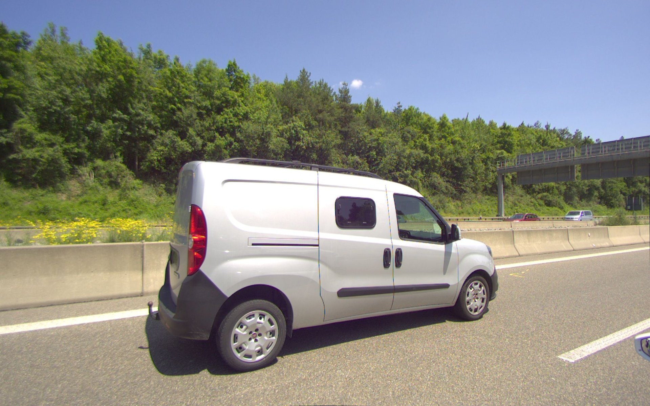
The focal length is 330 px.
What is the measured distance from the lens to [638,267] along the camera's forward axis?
8.61 meters

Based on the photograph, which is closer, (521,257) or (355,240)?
(355,240)

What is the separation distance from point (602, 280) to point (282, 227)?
7.44m

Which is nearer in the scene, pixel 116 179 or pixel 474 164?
pixel 116 179

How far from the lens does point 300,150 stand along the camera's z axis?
1626 inches

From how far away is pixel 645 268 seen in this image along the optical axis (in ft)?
27.9

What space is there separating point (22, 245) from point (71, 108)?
33.0 m

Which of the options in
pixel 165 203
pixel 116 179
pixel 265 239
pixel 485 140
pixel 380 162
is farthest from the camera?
pixel 485 140

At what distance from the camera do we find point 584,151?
3853 cm

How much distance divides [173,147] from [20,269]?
102 ft

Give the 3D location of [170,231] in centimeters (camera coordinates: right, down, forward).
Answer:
(-126, 20, 269)

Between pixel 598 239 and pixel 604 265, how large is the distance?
20.8 ft

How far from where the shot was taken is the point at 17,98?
26576 mm

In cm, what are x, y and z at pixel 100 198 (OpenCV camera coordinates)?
(-1883, -54, 2767)

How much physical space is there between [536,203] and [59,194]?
70152mm

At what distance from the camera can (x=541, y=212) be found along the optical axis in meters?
57.8

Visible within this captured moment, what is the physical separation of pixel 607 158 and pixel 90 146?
5488 centimetres

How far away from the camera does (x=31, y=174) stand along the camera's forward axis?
26.7 m

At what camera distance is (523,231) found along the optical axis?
1127cm

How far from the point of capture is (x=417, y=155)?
48.7 meters

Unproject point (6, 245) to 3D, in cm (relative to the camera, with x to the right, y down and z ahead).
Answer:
(-498, 60, 517)

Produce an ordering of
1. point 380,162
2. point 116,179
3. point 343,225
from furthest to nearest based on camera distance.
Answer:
point 380,162 > point 116,179 > point 343,225
